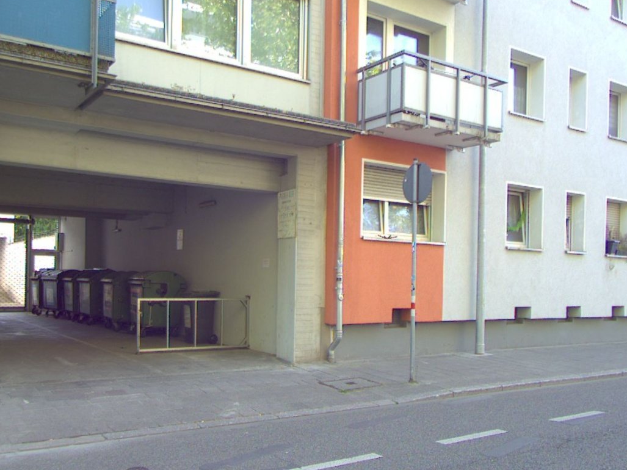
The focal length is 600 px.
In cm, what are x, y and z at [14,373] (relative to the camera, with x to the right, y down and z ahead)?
(-394, 176, 739)

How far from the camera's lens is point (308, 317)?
33.6ft

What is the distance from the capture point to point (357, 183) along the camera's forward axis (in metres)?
10.8

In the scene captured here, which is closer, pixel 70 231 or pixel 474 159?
pixel 474 159

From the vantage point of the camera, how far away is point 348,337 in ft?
35.4

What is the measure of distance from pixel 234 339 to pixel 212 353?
6.23 ft

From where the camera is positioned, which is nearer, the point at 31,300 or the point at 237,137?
the point at 237,137

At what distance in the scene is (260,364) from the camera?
952 cm

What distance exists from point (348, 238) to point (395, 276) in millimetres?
1315

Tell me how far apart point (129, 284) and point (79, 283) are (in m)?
3.16

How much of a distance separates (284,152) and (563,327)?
8.61 meters

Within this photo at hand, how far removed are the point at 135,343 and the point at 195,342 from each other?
1277 millimetres

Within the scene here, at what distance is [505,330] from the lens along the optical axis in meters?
13.6

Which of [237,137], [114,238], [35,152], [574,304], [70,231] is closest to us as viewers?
[35,152]

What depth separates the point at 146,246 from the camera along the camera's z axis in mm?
15408

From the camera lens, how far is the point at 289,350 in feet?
32.8

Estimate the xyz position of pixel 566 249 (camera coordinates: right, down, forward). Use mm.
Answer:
(5708, 356, 14743)

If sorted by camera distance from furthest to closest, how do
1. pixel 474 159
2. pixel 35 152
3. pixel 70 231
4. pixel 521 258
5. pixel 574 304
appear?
1. pixel 70 231
2. pixel 574 304
3. pixel 521 258
4. pixel 474 159
5. pixel 35 152

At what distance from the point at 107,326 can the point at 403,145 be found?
794 centimetres

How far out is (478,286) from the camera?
12.5m

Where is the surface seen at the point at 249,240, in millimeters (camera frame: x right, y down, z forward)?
(-1248, 107, 11493)

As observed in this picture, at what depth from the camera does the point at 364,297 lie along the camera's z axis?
10842mm

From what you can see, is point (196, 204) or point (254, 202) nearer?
point (254, 202)
